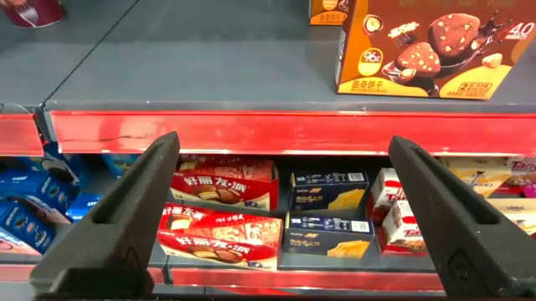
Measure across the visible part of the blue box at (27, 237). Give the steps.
Real span ~ 8.9 cm
Endpoints: (27, 210), (27, 253)
Apparent span = 253 - 210 = 43 px
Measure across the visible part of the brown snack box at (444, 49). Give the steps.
Real span ~ 14.3 cm
Endpoints: (339, 49), (524, 49)
Apparent span = 524 - 339 = 185 px
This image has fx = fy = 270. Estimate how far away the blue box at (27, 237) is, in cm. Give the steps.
Depth = focal length * real span / apparent span = 270 * 8.9 / 43 = 55.9 cm
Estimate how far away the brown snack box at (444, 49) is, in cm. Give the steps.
Depth = focal length * real span / apparent span = 270 * 14.3 / 185 = 20.9 cm
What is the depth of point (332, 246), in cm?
53.9
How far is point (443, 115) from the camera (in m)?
0.241
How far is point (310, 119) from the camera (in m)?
0.248
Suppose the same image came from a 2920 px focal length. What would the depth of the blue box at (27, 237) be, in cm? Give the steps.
Depth = focal length * real span / apparent span = 2920 * 8.9 / 43 = 604.4 cm
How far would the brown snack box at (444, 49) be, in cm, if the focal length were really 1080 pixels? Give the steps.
Depth = focal length * real span / apparent span = 1080 * 14.3 / 185 = 83.5 cm
